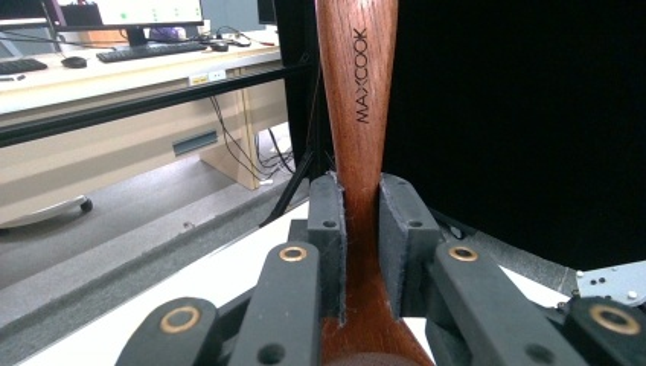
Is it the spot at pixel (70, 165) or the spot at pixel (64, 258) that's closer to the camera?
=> the spot at pixel (70, 165)
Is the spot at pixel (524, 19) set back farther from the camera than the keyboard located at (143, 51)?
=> no
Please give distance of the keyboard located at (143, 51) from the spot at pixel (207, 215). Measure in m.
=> 0.80 meters
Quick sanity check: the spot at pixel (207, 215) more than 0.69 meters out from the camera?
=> yes
